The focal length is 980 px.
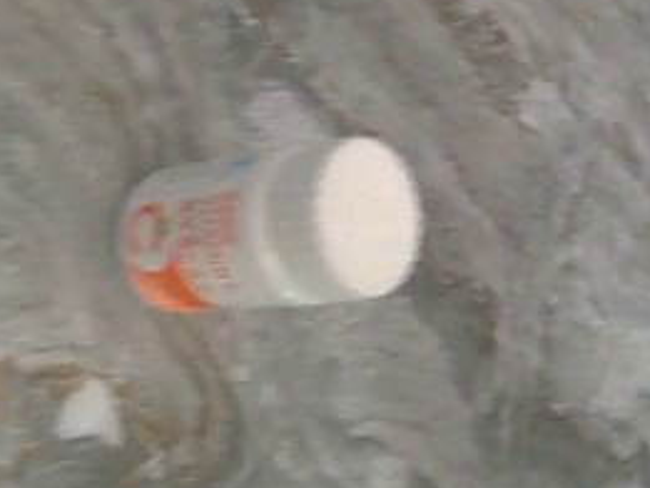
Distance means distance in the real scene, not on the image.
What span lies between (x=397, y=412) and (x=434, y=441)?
2.6 centimetres

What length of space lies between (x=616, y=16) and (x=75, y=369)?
40.1 cm

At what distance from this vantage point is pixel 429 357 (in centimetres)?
40.0

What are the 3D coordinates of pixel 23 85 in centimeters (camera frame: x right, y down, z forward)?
(-8.5, -4.5, 27.4)

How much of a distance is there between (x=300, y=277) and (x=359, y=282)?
0.59 inches

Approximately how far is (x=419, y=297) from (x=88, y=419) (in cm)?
15.7

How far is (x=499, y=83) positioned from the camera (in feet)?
1.496

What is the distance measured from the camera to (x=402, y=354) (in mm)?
388

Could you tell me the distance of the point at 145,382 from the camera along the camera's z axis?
299mm

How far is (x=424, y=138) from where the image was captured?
41.0 centimetres

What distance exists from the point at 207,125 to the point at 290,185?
0.085 m

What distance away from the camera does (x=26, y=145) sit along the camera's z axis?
0.274 m

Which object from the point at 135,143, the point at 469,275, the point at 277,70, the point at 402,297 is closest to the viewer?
the point at 135,143

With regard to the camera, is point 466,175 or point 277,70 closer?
point 277,70

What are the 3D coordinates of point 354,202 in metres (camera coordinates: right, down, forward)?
(0.008, -0.011, 0.248)

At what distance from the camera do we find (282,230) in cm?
24.6

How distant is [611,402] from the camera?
19.96 inches

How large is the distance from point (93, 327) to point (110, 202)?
36 mm

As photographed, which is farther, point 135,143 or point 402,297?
point 402,297

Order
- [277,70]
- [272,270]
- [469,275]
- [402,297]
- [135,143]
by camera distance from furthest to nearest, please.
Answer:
[469,275] → [402,297] → [277,70] → [135,143] → [272,270]

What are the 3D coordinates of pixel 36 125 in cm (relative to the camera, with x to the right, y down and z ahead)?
(-8.2, -3.4, 27.7)

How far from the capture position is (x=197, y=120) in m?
0.320

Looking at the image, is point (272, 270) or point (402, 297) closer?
point (272, 270)
